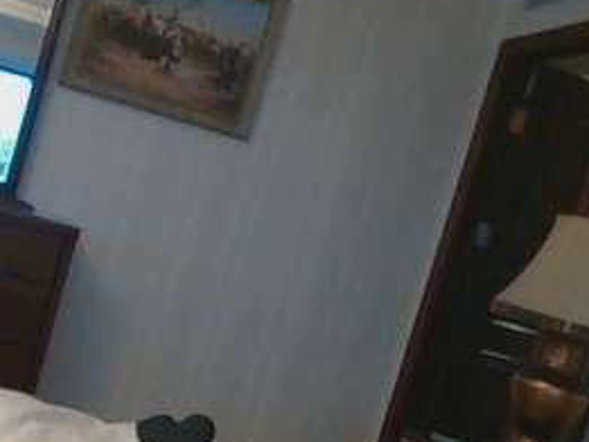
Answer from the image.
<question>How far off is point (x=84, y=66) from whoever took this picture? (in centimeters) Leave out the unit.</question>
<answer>346</answer>
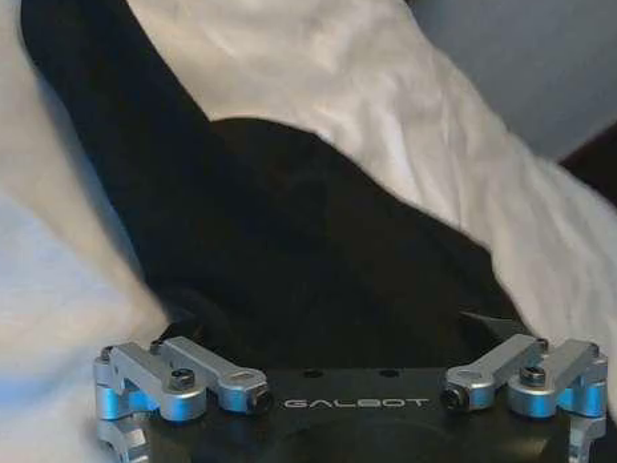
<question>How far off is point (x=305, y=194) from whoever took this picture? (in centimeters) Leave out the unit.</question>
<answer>28</answer>
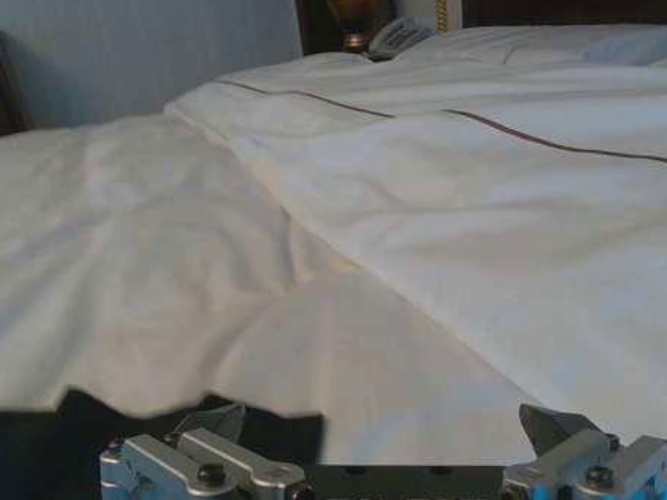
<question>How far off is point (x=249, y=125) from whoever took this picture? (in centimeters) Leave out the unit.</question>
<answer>94</answer>
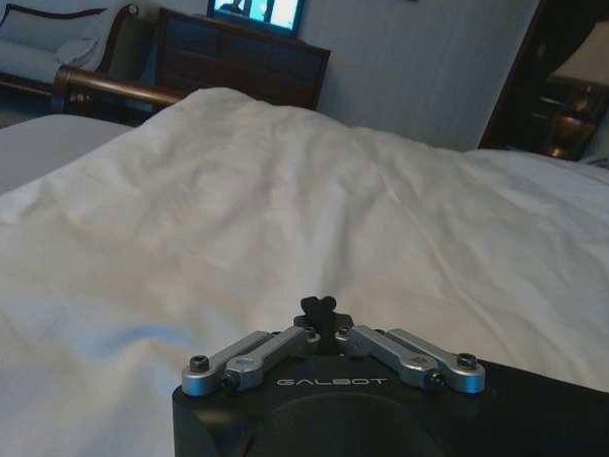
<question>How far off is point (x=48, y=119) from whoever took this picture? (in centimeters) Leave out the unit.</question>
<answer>125</answer>
